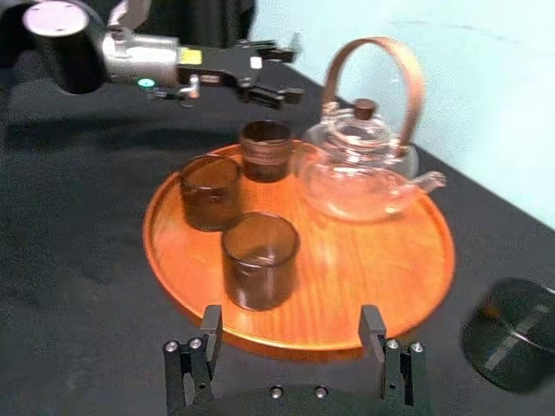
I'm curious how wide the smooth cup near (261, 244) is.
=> Maybe 5.7 centimetres.
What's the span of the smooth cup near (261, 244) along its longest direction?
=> Probably 8.4 centimetres.
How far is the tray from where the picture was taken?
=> It's roughly 34.5 centimetres from the lens.
